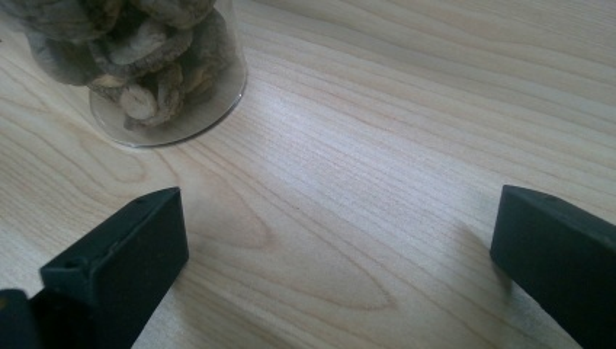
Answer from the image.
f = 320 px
Compute the norm of the vector from the jar located at column 137, row 66 to pixel column 343, row 16.
9.0 centimeters
does pixel column 497, row 156 exceed 6 centimeters in distance from the camera
Yes
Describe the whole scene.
A clear container filled with brownish, wrinkled pieces that look like dried mushrooms stands on a pale wood-grain surface, partly cut off at the top left. Two dark gripper fingers reach in from the lower left and right edges, with bare surface between them.
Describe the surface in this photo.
It is a pale, light-brown surface with a visible wood grain.
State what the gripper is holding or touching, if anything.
The gripper isn't holding anything; its dark fingers are apart with nothing between them.
